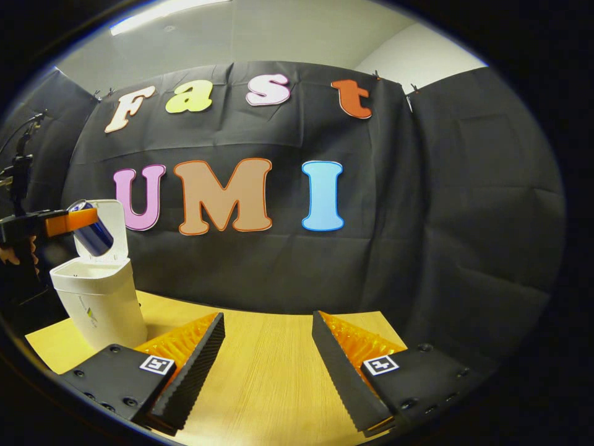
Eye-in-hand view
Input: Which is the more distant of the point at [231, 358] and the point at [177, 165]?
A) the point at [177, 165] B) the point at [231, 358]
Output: A
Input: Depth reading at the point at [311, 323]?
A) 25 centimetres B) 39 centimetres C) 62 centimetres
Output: C
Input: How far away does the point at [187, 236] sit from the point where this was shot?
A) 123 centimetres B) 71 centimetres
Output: B
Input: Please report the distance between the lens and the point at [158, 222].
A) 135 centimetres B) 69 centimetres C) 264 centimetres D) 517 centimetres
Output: B
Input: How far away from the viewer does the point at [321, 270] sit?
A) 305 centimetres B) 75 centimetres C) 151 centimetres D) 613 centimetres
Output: B
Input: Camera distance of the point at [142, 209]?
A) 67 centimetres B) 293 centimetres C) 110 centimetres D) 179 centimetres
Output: A
